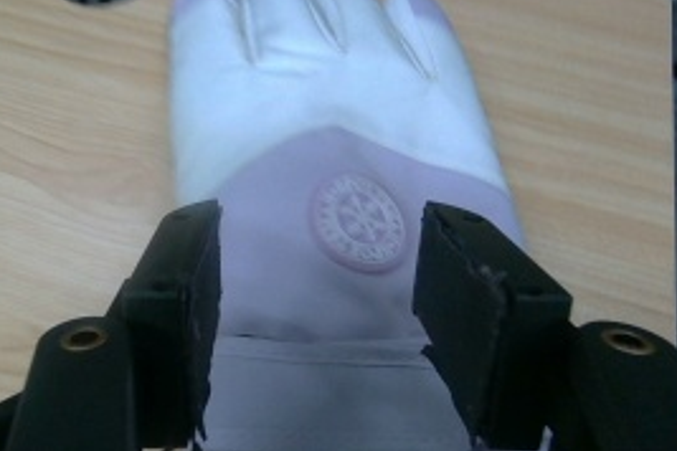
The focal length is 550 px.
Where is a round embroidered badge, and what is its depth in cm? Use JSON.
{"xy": [358, 224], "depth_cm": 14.8}
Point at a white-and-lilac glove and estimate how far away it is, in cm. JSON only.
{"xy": [330, 130], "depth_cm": 16.6}
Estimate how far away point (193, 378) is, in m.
0.075
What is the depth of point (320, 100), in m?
0.171
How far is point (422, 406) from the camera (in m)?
0.112
